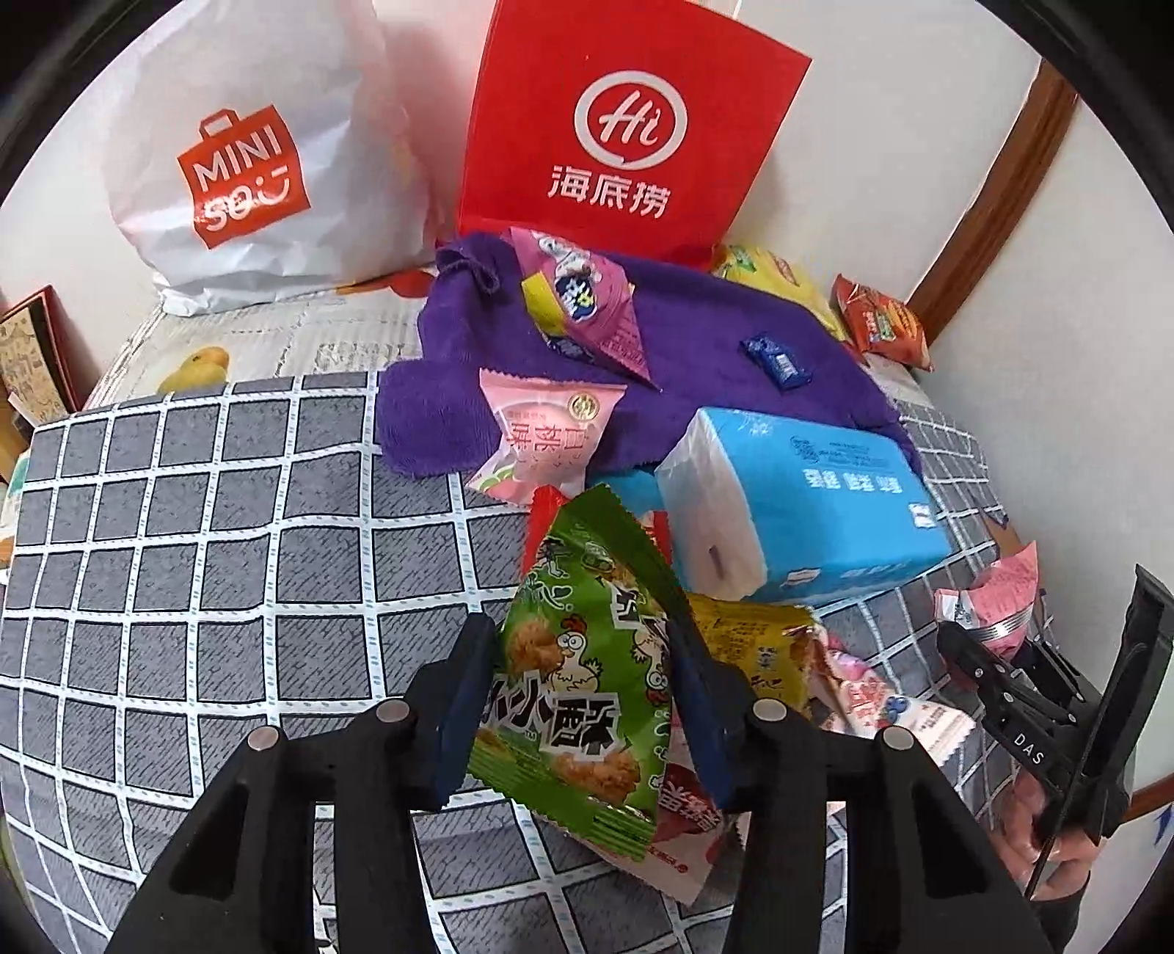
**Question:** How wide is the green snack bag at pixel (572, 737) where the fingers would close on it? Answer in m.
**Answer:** 0.04 m

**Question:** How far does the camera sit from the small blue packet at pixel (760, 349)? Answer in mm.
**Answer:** 329 mm

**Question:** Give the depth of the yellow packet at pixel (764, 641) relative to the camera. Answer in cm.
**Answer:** 14 cm

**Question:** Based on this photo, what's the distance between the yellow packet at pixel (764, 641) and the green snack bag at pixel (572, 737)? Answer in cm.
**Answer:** 8 cm

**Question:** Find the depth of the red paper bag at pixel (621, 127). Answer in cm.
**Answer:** 24 cm

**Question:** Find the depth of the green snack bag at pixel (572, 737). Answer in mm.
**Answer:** 92 mm

